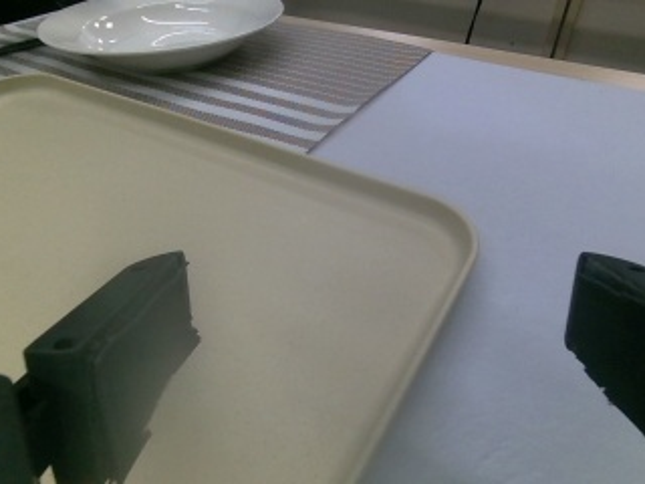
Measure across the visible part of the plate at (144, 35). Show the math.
Physical size ≈ 17.3 cm
Edges: (39, 35), (250, 35)
Size in the image = 250 − 39 = 211 px
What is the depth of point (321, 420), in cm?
15.1
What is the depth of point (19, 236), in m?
0.214
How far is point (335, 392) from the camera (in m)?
0.158
